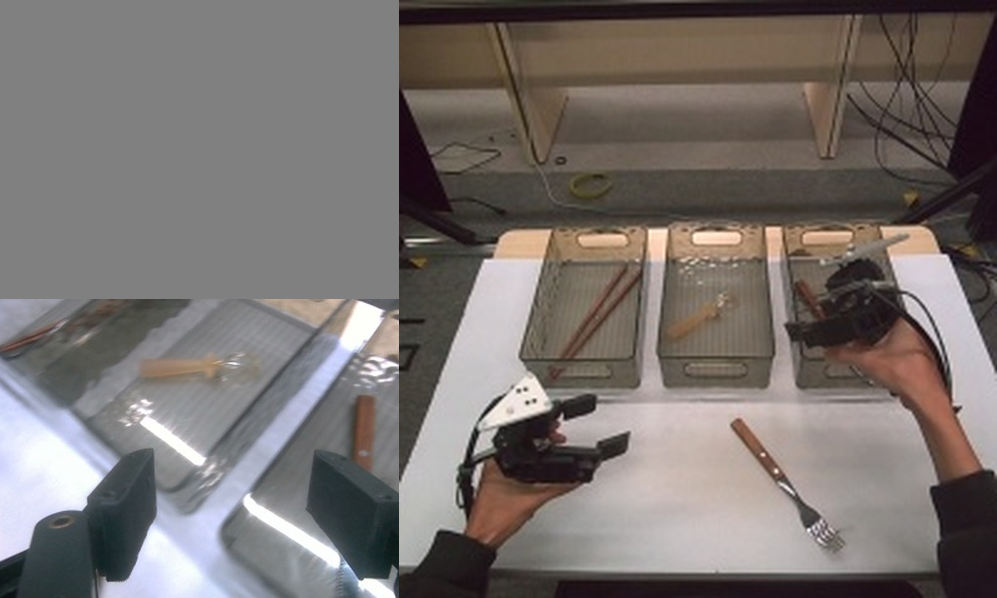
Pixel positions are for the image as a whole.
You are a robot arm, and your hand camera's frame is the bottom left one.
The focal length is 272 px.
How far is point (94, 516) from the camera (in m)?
0.066
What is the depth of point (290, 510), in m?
0.227
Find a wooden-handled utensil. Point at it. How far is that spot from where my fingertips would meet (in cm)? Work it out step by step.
Where the fingertips would meet: at (229, 464), depth ≈ 11.2 cm
Wooden-handled utensil: at (363, 430), depth ≈ 24.1 cm
Ahead = object depth − fingertip depth = 24.1 − 11.2 = 12.9 cm
Right of the fingertips ≈ 13.0 cm
Down from the fingertips ≈ -2.3 cm
Total distance = √(ahead² + right² + down²) = √(12.9² + 13.0² + (-2.3)²) = 18.5 cm
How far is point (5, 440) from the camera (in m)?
0.281
